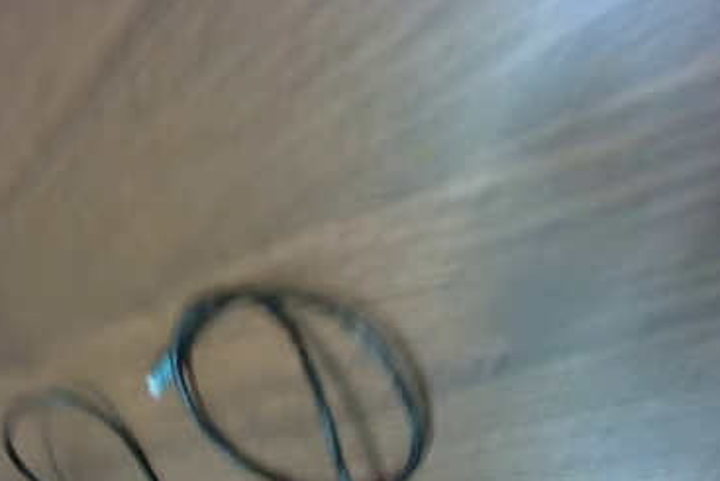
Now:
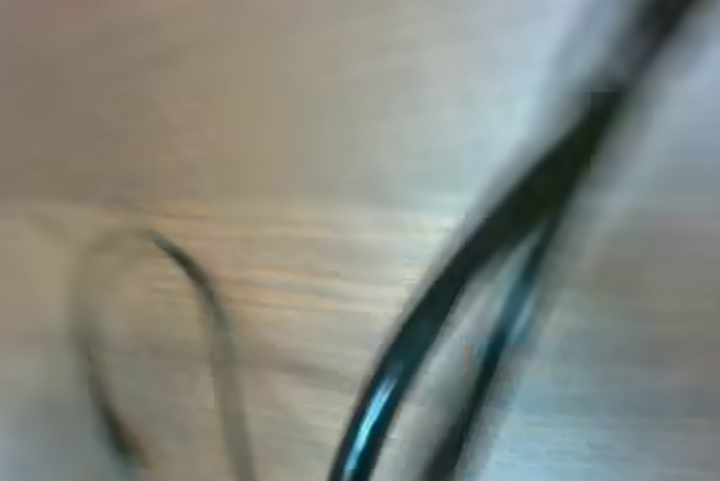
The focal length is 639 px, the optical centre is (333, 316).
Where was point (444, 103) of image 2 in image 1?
[151, 233]
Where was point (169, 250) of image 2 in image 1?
[63, 394]
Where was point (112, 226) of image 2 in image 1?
[27, 389]
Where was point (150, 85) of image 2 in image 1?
out of view
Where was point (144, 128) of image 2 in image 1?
[10, 315]
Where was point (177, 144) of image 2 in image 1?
[31, 319]
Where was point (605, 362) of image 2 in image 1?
[340, 385]
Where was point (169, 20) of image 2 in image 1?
out of view
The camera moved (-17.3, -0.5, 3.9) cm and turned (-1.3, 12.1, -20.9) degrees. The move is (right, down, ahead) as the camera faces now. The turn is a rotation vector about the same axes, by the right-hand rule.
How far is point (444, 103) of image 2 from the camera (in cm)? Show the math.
Same point in image 1: (151, 233)
Lens distortion: small
Corrected for the turn = (151, 233) rotated by (1.3, -12.1, 20.9) degrees = (45, 121)
Shift in x = 45 − 444 = -399 px
Pixels from centre = 45 − 333 = -288 px
Depth = (focal length × move right − pixels from centre × move ahead) ÷ shift = (639 × (-17.3) − (-288) × 3.9) ÷ (-399) = (-11054.7 − (-1123.2)) ÷ (-399) = -9931.5 ÷ (-399) = 24.9 cm
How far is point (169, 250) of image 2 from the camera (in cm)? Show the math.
Same point in image 1: (63, 394)
Lens distortion: small
Corrected for the turn = (63, 394) rotated by (1.3, -12.1, 20.9) degrees = (-121, 248)
Shift in x = -121 − 169 = -290 px
Pixels from centre = -121 − 333 = -454 px
Depth = (focal length × move right − pixels from centre × move ahead) ÷ shift = (639 × (-17.3) − (-454) × 3.9) ÷ (-290) = (-11054.7 − (-1770.6)) ÷ (-290) = -9284.1 ÷ (-290) = 32.0 cm
